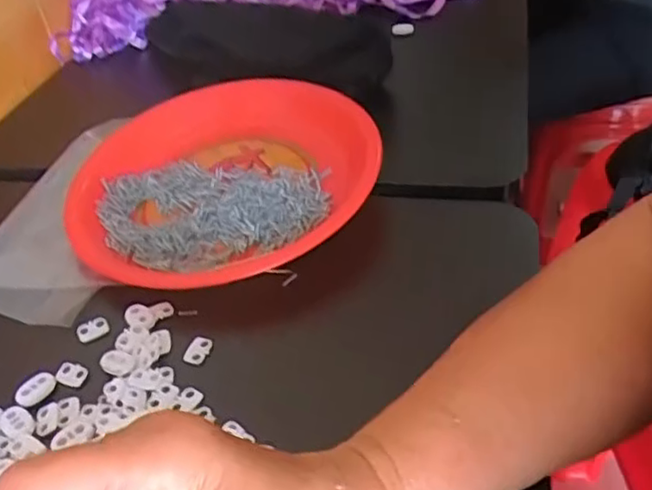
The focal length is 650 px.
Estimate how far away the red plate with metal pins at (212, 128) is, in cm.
48.6
